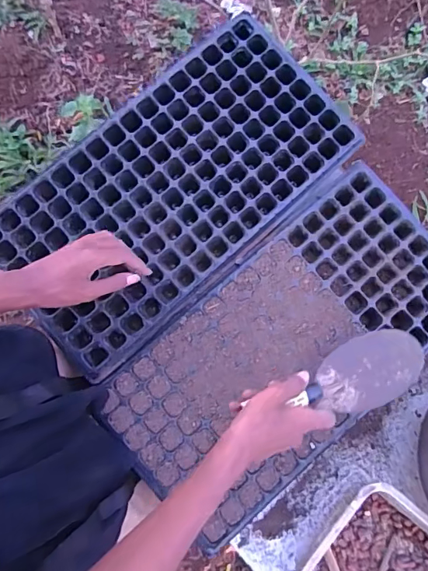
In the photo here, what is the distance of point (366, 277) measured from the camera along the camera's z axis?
0.643 meters

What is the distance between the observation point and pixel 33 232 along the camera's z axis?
25.74 inches

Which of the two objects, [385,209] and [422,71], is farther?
[422,71]

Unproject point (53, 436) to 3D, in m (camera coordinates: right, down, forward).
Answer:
(-0.165, 0.156, 0.489)

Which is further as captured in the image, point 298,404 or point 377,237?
point 377,237

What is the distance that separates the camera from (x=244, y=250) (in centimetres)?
64.6

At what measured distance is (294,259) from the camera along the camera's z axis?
2.114ft

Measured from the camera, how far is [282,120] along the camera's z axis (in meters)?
0.660

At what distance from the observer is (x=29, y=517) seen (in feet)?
1.429

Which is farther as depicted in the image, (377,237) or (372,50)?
(372,50)

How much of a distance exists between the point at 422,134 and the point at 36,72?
1.273 meters

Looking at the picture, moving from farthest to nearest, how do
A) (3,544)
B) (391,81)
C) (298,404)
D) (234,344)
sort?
(391,81) → (234,344) → (298,404) → (3,544)

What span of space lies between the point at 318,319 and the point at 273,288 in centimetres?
7.7

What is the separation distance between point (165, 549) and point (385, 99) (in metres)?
1.551

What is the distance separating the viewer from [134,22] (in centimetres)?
151.9

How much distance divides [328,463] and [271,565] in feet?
0.525

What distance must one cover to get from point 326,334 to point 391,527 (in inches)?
11.43

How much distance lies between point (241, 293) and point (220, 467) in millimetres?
263

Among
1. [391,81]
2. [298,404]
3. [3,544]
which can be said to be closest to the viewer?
[3,544]

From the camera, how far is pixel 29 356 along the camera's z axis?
21.23 inches

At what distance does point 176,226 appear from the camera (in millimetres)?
674

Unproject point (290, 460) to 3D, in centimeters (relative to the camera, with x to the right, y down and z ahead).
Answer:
(10.6, 23.7, 61.5)

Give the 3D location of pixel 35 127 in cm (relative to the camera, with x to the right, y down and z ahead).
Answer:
(-57.9, -51.8, 150.6)
